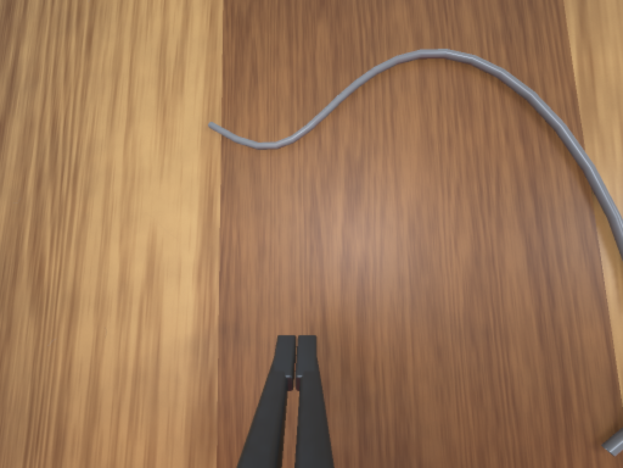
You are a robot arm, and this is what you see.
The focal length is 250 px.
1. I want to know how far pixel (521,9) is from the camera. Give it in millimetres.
Approximately 175 mm.
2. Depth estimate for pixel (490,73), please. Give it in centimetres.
17.2 cm, roughly.
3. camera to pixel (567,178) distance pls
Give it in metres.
0.160 m or so.
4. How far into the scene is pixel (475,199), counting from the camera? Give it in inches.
The depth is 6.7 in.
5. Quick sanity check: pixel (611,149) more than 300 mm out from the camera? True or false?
false
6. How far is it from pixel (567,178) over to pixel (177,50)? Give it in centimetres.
I get 33.1 cm.
